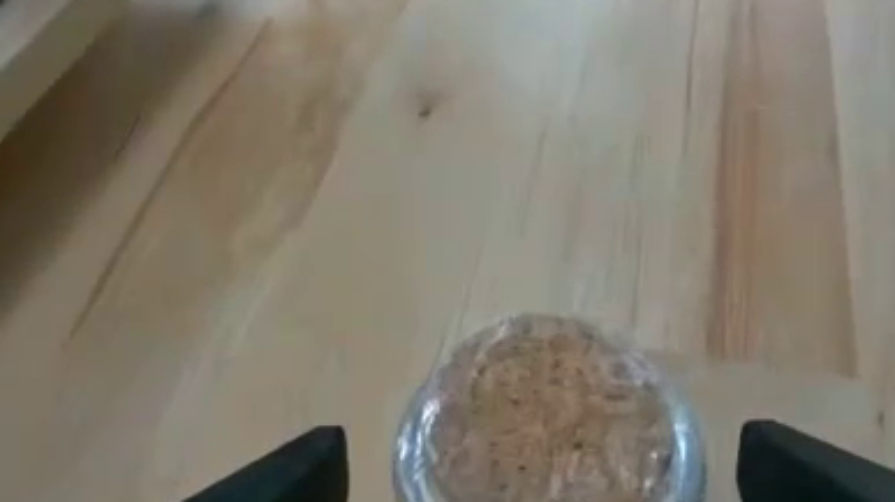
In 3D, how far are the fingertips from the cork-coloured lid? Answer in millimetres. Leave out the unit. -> 26
